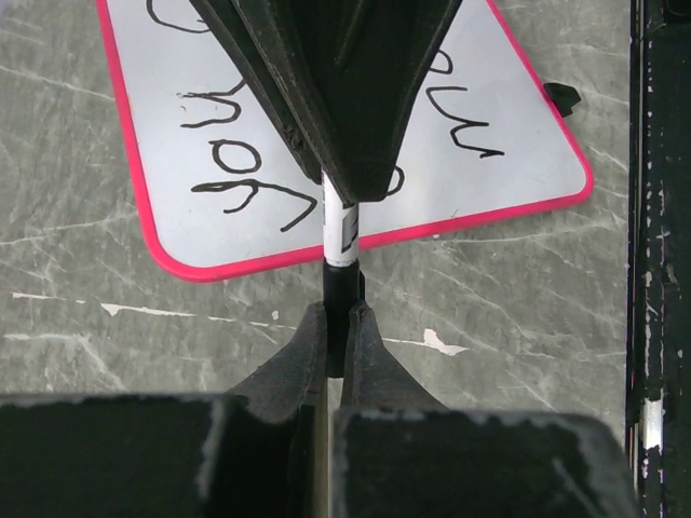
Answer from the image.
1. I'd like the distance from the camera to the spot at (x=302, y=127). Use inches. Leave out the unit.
4
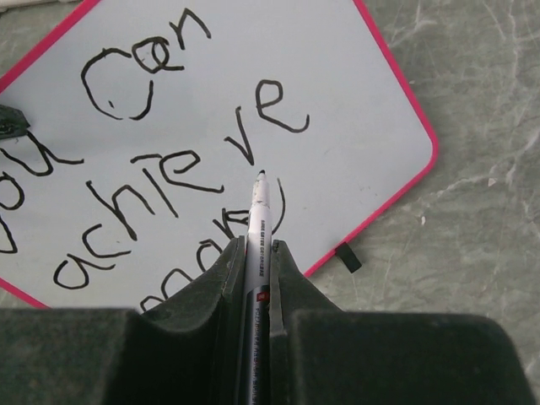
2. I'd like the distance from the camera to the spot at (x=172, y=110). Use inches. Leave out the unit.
10
